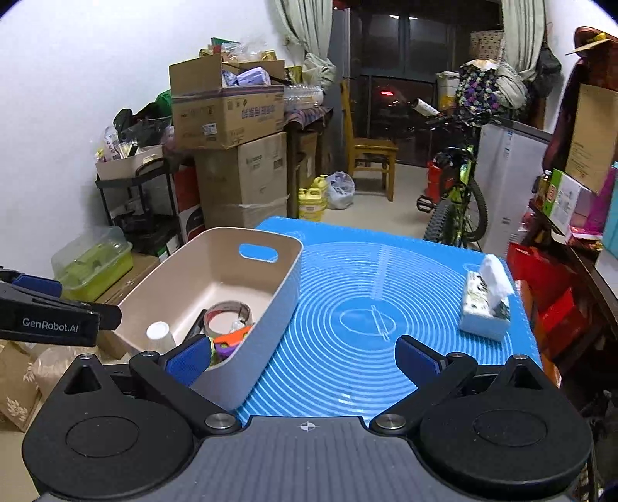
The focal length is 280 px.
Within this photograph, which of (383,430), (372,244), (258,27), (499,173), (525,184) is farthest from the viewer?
(258,27)

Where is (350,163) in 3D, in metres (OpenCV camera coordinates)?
(0.329, -0.813, 2.041)

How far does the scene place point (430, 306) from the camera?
52.2 centimetres

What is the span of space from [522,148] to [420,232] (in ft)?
2.819

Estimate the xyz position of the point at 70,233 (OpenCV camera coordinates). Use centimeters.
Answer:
(-105.5, -17.1, 96.0)

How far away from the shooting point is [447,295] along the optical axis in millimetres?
546

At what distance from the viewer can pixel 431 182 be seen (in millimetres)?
2129

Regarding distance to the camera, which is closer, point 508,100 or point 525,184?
point 525,184

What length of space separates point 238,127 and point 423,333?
37.21 inches

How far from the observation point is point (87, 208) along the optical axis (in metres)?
1.017

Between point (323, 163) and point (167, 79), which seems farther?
point (323, 163)

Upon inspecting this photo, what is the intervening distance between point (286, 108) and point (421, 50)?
228.4 centimetres

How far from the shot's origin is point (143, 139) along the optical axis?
3.371 ft

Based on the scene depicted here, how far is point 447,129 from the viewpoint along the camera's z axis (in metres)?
1.255

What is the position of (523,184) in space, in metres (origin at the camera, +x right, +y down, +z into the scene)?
(1.162, -0.471, 1.175)

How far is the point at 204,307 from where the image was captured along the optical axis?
0.513 metres

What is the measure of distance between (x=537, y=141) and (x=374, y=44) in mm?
2274

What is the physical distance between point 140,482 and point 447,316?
21.64 inches

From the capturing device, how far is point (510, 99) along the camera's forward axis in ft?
4.248

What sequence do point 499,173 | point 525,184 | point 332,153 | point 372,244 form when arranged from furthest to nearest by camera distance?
1. point 332,153
2. point 499,173
3. point 525,184
4. point 372,244

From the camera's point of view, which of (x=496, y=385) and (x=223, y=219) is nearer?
(x=496, y=385)

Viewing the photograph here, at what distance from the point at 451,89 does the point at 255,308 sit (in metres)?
2.629

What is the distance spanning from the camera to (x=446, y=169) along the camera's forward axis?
1585 mm
